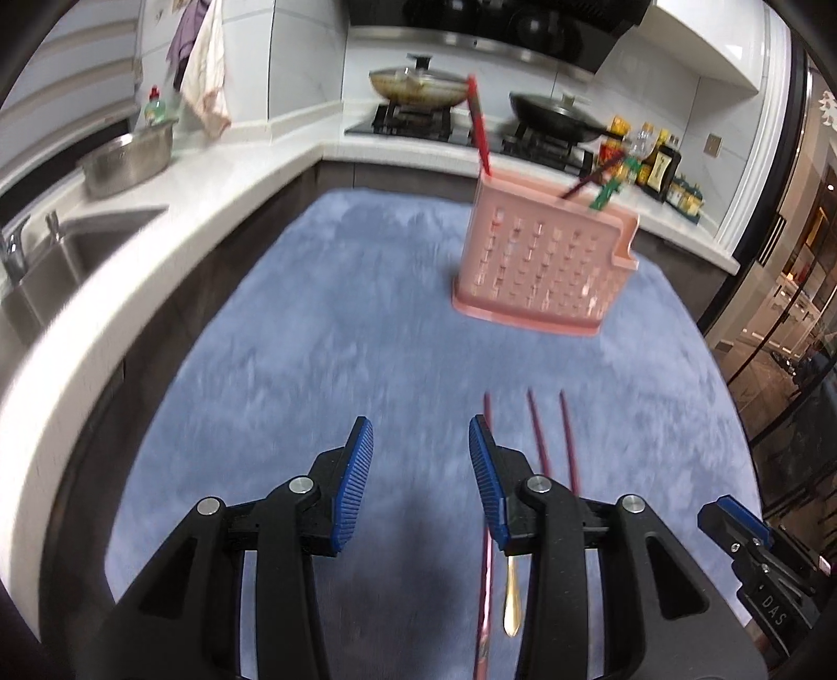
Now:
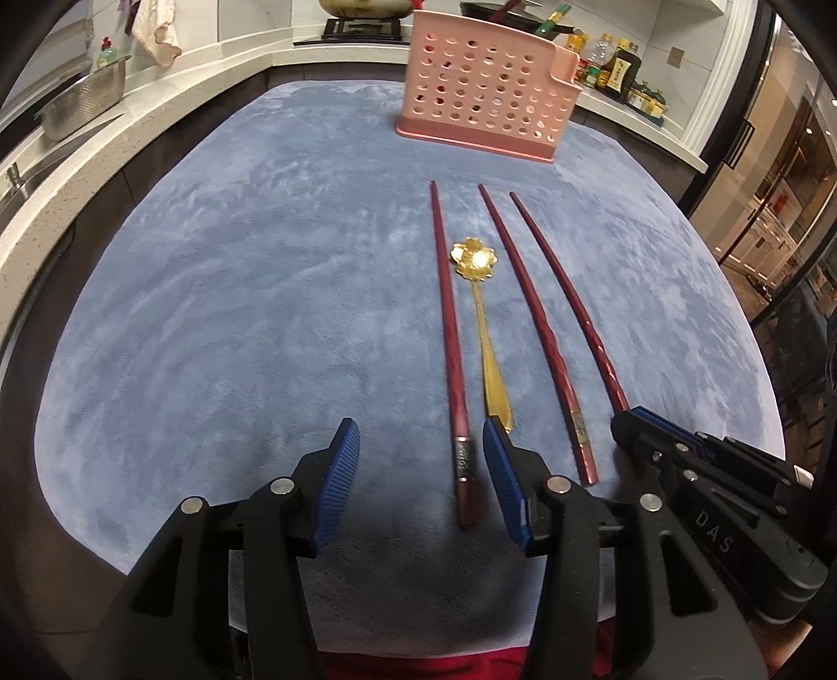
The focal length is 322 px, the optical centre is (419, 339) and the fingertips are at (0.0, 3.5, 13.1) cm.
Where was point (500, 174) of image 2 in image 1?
[548, 366]
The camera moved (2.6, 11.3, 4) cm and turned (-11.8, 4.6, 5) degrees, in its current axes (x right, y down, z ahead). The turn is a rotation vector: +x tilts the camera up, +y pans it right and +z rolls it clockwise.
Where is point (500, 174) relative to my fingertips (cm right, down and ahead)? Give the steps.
Same point in image 1: (548, 366)
Lens distortion: too large to triangulate
Depth ≈ 27.4 cm
Right of the camera ≈ 7.8 cm
Down from the camera ≈ -15.9 cm
From the fingertips = (right, down, depth) - fingertips = (7.8, -15.9, 27.4) - (0.0, 3.5, 13.1) = (7.8, -19.4, 14.3) cm
Is that point where the fingertips would close? no
